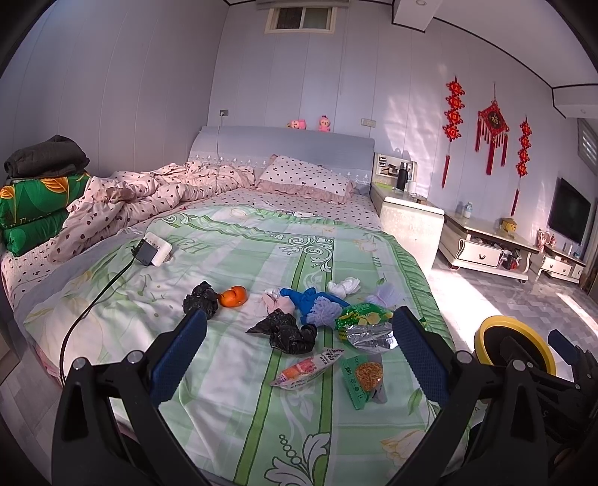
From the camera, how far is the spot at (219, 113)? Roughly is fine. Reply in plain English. 243 cm or so.
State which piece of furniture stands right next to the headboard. A white nightstand stands next to the headboard.
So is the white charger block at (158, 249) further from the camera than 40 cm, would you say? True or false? true
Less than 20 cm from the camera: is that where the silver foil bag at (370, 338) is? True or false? false
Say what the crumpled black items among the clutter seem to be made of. Thin plastic
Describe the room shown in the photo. It is a bedroom with pale walls and red hanging decorations.
